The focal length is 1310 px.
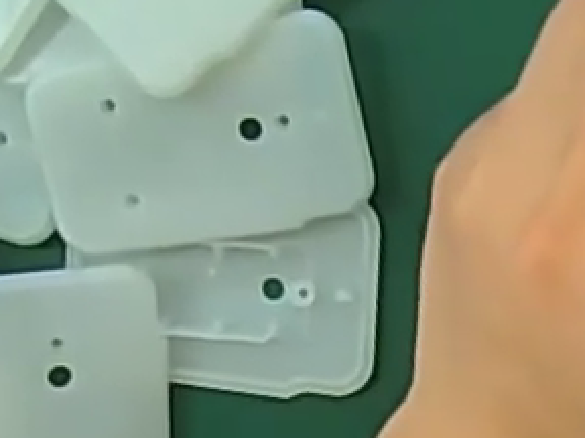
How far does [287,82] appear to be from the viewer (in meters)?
0.270

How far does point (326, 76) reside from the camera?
0.880 feet

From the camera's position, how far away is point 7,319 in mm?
281

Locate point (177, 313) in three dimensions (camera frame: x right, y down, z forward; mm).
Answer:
(-25, 20, 289)

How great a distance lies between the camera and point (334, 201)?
0.901 feet

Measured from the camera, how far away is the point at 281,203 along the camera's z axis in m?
0.276

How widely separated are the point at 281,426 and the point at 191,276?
39 mm

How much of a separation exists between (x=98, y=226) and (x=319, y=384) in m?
0.059

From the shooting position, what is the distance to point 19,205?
0.957ft

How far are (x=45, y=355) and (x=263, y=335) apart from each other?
46mm

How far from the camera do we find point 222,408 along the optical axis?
0.294 m

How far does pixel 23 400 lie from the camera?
0.285 metres

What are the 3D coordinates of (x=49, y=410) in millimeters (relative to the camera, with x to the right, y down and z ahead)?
(-51, 41, 286)

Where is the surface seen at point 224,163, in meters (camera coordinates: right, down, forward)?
(-0.014, -0.012, 0.276)

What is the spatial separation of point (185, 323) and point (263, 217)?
31mm

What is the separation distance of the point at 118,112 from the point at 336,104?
46 mm

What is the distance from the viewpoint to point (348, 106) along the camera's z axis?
270 millimetres

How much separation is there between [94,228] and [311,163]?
0.049m
